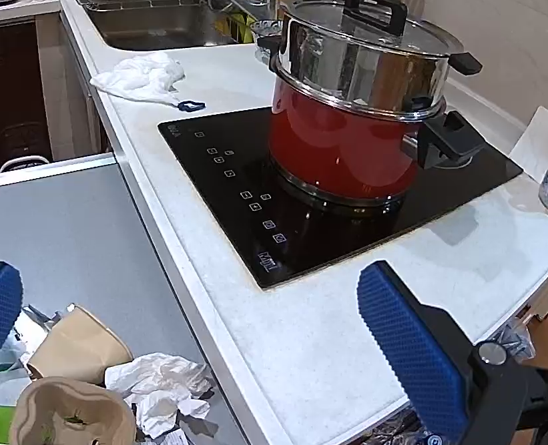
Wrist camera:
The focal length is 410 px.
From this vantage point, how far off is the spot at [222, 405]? 38.6cm
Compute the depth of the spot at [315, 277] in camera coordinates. 37.7cm
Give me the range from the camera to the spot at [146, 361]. 35.9cm
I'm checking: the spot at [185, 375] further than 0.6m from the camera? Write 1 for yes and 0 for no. 0
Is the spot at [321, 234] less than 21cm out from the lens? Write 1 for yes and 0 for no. 0
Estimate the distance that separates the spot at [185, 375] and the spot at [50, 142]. 143.4cm
